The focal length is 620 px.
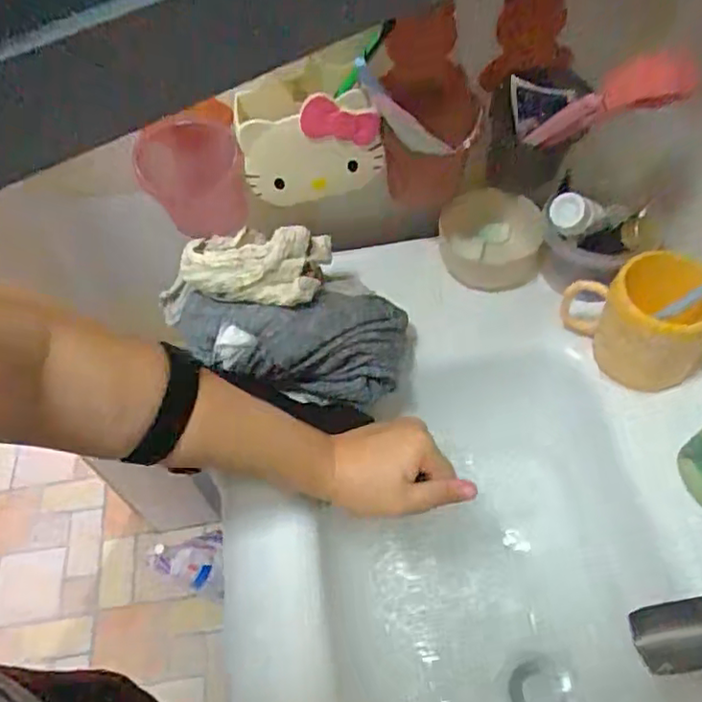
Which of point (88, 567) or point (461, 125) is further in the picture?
point (88, 567)

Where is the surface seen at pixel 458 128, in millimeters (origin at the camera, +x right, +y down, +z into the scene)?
(95, -196, 547)

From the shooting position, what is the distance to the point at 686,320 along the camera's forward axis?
522mm

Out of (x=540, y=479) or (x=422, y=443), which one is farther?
(x=540, y=479)

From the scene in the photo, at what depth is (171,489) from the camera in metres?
1.38

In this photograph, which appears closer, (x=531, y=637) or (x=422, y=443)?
(x=422, y=443)

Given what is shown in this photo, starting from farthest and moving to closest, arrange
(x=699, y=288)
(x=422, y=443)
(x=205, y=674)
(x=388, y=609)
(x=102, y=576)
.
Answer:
(x=102, y=576)
(x=205, y=674)
(x=388, y=609)
(x=699, y=288)
(x=422, y=443)

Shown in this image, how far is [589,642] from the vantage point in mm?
541

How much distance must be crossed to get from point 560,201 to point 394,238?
20.2 cm

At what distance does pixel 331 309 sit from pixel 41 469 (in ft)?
3.94

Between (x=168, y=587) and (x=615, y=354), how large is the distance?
1.09 meters

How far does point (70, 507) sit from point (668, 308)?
1.34m

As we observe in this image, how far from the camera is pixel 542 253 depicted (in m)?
0.63

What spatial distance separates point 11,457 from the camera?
1.47 meters

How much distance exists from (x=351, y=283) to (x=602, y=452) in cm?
29.6

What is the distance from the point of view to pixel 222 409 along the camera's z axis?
0.41 metres

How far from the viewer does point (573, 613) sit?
554mm

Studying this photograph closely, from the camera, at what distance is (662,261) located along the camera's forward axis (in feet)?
1.70

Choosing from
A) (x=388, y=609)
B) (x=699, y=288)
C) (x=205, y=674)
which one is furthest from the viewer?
(x=205, y=674)

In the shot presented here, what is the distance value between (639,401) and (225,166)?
1.453ft

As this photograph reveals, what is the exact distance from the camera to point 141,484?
1.37 meters

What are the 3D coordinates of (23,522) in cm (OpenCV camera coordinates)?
(-74.6, 39.0, 141.5)

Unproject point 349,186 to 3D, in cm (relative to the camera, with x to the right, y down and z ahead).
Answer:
(-0.1, -15.8, 59.8)
